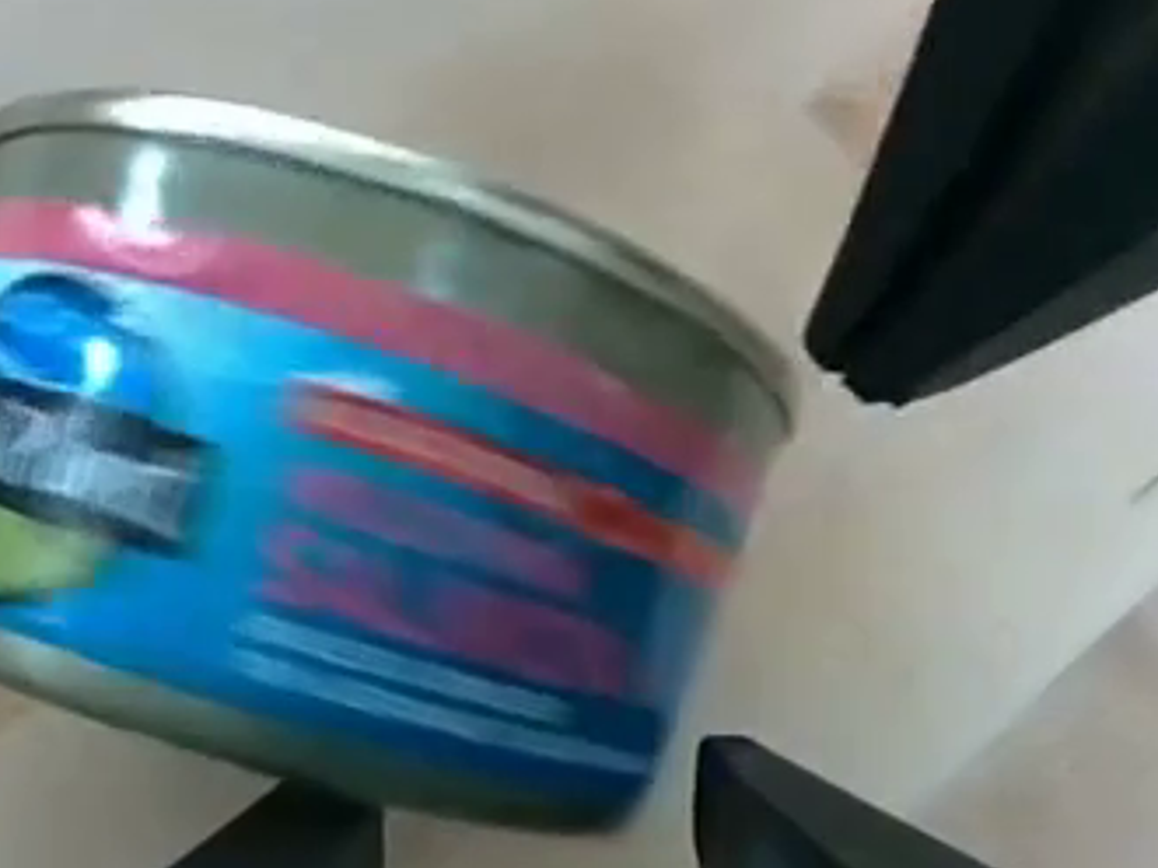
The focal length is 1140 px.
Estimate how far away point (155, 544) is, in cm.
7.8
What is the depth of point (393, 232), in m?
0.078
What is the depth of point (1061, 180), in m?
0.090
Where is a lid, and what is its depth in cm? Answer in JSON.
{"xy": [176, 117], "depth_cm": 7.9}
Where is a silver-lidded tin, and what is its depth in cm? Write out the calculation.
Position in the image: (341, 439)
Opposite edges: (235, 756), (423, 155)
Apparent size = sqrt((423 - 235)^2 + (756 - 155)^2) = 630 px
True size ≈ 4.3 cm
Depth = focal length * true size / apparent size = 1140 * 4.3 / 630 = 7.8 cm
